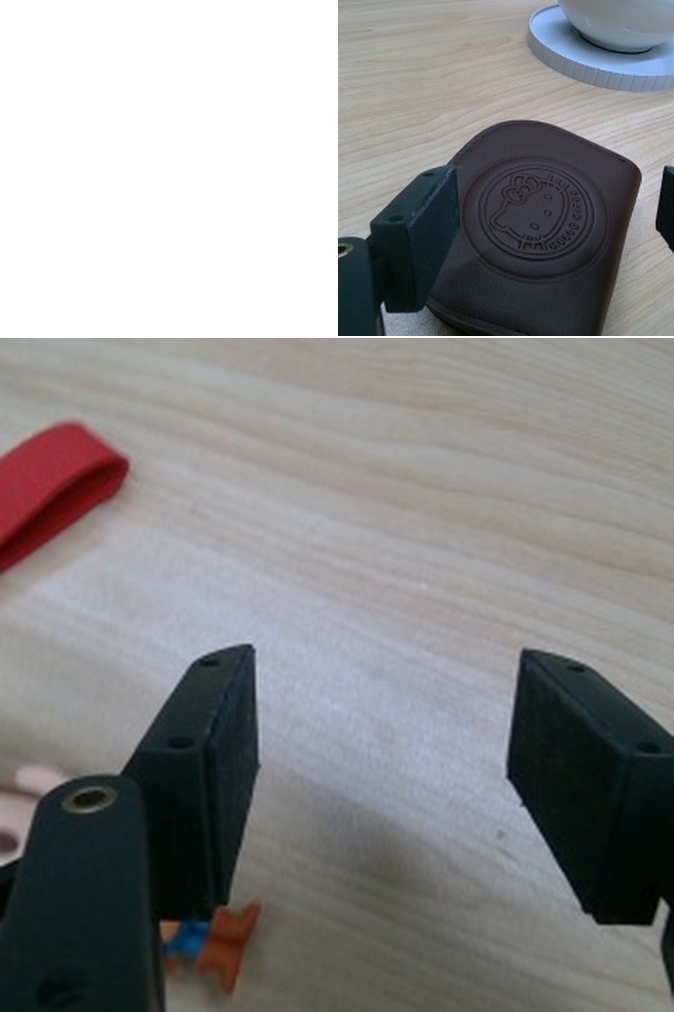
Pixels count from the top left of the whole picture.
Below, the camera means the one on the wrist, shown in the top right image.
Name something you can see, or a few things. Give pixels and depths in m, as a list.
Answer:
- shiny bowl [631, 21]: 0.231 m
- embossed cartoon stamp [541, 210]: 0.128 m

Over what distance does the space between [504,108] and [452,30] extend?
139 millimetres

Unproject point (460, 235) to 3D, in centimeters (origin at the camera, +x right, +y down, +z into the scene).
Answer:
(-1.8, 2.7, 12.2)

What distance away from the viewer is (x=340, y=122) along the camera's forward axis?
205mm

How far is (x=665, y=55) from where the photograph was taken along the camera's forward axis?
10.63 inches

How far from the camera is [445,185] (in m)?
0.089

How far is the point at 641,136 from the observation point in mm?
209

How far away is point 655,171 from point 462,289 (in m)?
0.141

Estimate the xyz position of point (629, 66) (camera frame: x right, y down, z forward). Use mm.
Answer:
(106, -87, 251)

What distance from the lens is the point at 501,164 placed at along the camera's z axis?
0.144 metres

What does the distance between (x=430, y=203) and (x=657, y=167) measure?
0.160 meters

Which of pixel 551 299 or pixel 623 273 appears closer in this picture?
pixel 551 299

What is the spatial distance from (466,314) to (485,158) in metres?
0.069

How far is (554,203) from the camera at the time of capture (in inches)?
5.13

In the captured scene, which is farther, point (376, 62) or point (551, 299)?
point (376, 62)

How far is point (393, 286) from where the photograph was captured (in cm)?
7.2

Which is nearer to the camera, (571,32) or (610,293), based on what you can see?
(610,293)

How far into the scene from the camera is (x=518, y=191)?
0.441 ft
